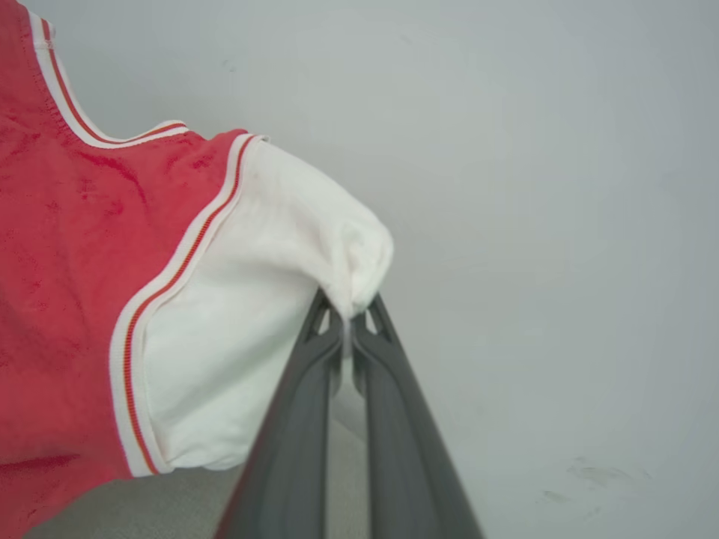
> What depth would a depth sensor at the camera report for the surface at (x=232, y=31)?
385 millimetres.
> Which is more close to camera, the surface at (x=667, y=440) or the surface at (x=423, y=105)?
The surface at (x=423, y=105).
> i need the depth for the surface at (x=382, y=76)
365 millimetres.
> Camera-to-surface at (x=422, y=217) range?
418 millimetres.
